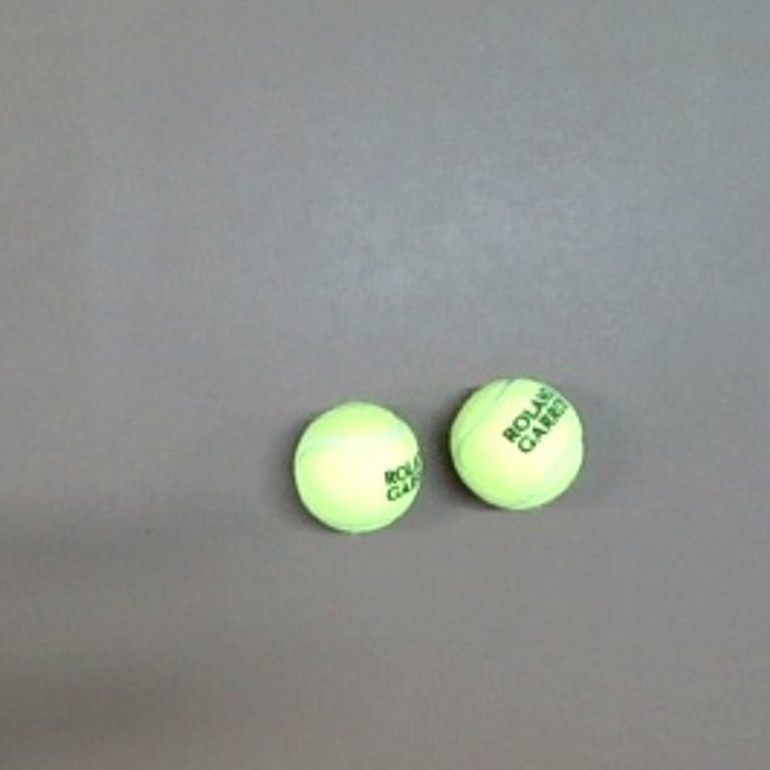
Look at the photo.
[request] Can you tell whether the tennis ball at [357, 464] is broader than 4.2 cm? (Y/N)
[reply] Y
